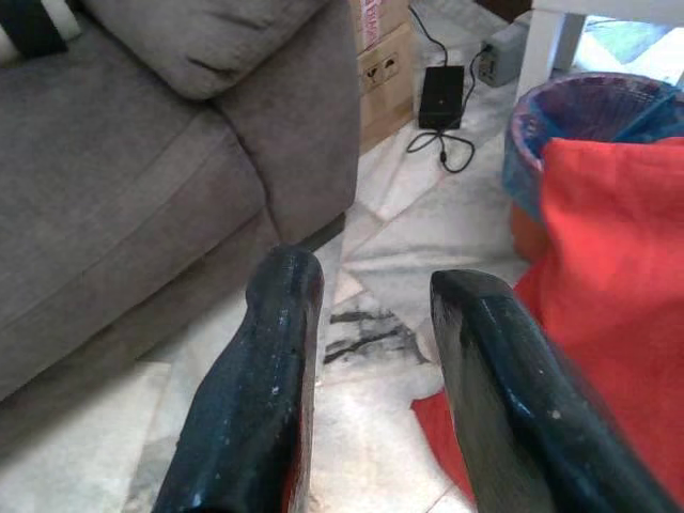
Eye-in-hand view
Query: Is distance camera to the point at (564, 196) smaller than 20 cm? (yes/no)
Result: No.
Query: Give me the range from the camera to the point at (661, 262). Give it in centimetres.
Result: Around 29.7 cm.
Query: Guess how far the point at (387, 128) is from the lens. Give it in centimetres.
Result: Around 104.1 cm.
